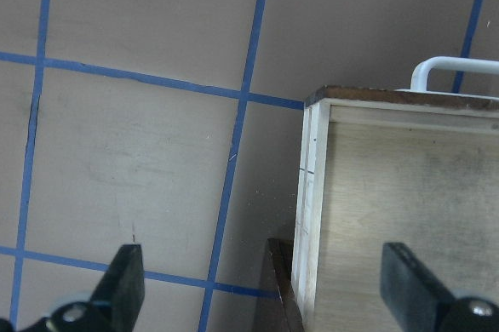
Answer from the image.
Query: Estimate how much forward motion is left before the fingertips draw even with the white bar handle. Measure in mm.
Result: 227 mm.
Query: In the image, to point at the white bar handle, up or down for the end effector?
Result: Up.
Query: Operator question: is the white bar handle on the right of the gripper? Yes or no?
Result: Yes.
